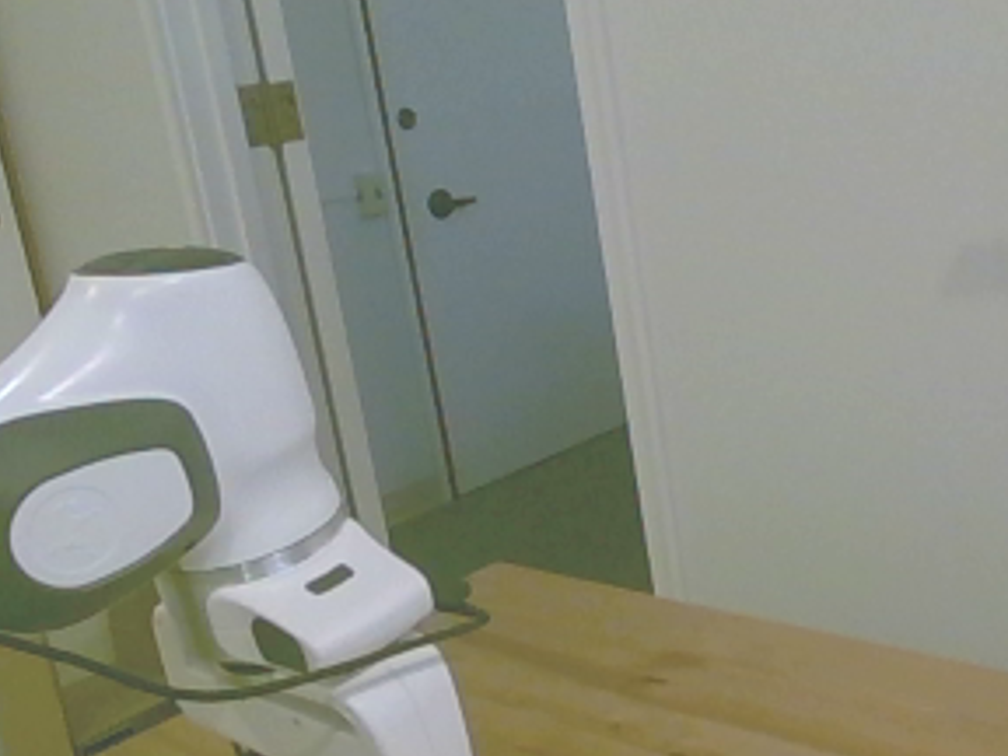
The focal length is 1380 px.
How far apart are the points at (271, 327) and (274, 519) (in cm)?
8.3
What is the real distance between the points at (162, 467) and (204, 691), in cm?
19.8
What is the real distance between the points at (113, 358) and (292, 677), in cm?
15.8
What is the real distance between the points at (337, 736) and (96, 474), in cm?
17.1
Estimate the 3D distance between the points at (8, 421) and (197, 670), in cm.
21.6
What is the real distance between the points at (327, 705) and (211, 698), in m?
0.104
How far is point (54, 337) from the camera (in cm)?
54.5
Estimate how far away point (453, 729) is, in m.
0.609
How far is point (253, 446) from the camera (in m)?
0.581
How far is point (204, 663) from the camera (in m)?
0.684
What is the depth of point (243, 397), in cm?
57.5
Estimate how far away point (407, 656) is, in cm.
60.0
